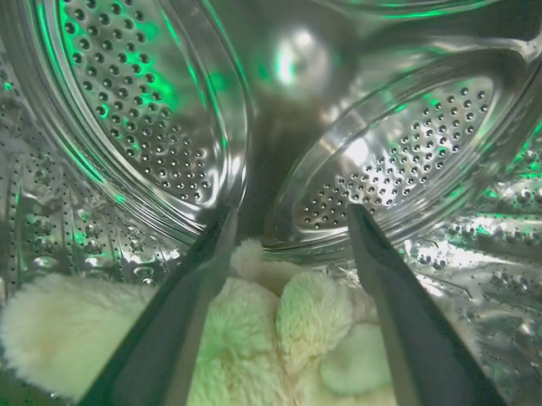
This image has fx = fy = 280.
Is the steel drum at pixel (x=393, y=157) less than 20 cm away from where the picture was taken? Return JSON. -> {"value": false}
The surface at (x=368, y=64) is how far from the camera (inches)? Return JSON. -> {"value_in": 11.1}
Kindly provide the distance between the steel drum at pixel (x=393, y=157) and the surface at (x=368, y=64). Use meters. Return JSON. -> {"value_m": 0.117}
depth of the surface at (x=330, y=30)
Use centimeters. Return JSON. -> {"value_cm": 26.5}
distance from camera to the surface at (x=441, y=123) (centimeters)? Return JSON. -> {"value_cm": 30.9}
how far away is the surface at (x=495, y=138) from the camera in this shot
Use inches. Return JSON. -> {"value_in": 11.6}
